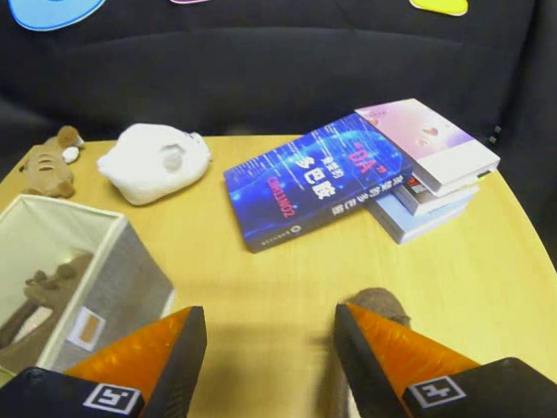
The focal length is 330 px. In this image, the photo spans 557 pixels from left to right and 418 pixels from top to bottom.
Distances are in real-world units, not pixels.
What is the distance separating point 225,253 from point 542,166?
3.076ft

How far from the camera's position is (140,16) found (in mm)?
513

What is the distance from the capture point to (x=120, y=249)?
294 millimetres

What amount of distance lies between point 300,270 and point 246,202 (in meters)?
0.14

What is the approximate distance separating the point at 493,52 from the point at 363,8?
0.41 metres

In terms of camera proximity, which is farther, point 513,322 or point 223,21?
point 223,21

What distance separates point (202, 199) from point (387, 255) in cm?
32.3

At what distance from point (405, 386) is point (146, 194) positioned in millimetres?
511

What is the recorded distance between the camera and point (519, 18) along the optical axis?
1.759 ft

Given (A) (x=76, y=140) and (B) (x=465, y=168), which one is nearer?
(B) (x=465, y=168)

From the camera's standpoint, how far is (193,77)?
648 millimetres

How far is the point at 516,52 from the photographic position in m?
0.63

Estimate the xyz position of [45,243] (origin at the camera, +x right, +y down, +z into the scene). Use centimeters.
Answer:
(-32.9, 6.4, 37.6)

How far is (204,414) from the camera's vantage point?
0.993ft

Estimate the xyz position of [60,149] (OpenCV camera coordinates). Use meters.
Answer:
(-0.507, -0.147, 0.624)

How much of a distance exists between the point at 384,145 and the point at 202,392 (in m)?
0.48

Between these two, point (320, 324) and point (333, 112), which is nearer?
point (320, 324)

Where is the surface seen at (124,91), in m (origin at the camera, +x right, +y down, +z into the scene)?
(-0.362, -0.311, 0.657)

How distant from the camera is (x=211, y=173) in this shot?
1.986 ft

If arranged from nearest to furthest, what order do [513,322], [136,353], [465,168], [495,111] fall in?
[136,353] → [513,322] → [465,168] → [495,111]

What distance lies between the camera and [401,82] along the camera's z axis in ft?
2.30

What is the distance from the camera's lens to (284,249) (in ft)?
1.57

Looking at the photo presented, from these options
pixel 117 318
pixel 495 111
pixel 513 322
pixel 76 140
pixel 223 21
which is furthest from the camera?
pixel 495 111
